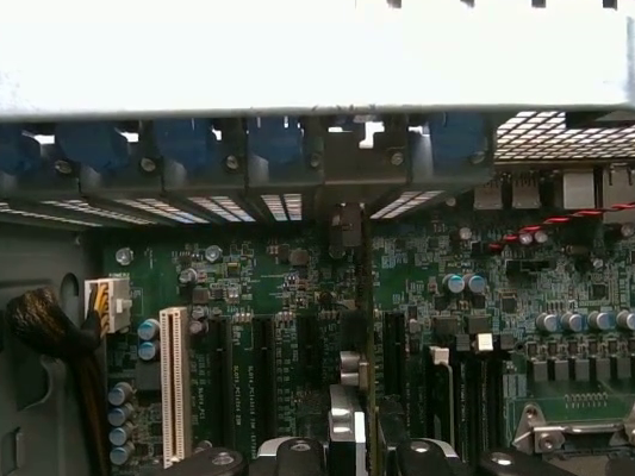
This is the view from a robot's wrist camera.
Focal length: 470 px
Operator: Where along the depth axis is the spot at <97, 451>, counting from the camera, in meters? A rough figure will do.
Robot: 0.21 m from the camera.
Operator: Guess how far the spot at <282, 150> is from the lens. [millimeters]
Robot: The spot at <282, 150> sits about 108 mm away.
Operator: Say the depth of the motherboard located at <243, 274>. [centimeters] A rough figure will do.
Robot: About 22 cm.
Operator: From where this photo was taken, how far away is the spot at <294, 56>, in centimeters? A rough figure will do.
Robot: That's 7 cm.
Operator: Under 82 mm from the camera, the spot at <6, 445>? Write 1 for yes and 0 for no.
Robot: 0
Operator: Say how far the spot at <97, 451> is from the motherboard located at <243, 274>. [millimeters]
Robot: About 104 mm apart.
